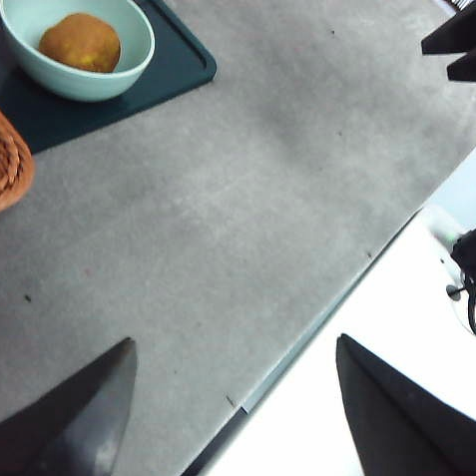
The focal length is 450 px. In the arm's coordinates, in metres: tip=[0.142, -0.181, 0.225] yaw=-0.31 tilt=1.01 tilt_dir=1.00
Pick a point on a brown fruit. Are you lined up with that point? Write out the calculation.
Brown fruit: at (81, 41)
Going straight down, the gripper lands at: (115, 463)
Offset right in the image: about -0.081 m
Offset up in the image: about 0.299 m
Image right, in the arm's axes = (cos(yaw), sin(yaw)) = (cos(-0.31), sin(-0.31)) = (0.952, -0.305)
Image up, in the arm's axes = (-sin(yaw), cos(yaw)) = (0.305, 0.952)
Move = offset right * image right + offset up * image up = -0.081 * (0.952, -0.305) + 0.299 * (0.305, 0.952) = (0.014, 0.309) m
Goal = tip + move = (0.142, -0.181) + (0.014, 0.309) = (0.156, 0.128) m
Length of the move = sqrt(0.014^2 + 0.309^2) = 0.309 m
Lined up (within 0.02 m)? 0.309 >= 0.02, so no
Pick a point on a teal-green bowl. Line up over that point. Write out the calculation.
Teal-green bowl: at (81, 88)
Going straight down, the gripper lands at: (115, 463)
Offset right in the image: about -0.072 m
Offset up in the image: about 0.257 m
Image right, in the arm's axes = (cos(yaw), sin(yaw)) = (cos(-0.31), sin(-0.31)) = (0.952, -0.305)
Image up, in the arm's axes = (-sin(yaw), cos(yaw)) = (0.305, 0.952)
Move = offset right * image right + offset up * image up = -0.072 * (0.952, -0.305) + 0.257 * (0.305, 0.952) = (0.010, 0.267) m
Goal = tip + move = (0.142, -0.181) + (0.010, 0.267) = (0.152, 0.086) m
Length of the move = sqrt(0.010^2 + 0.267^2) = 0.267 m
Already lined up (within 0.02 m)? 0.267 >= 0.02, so no
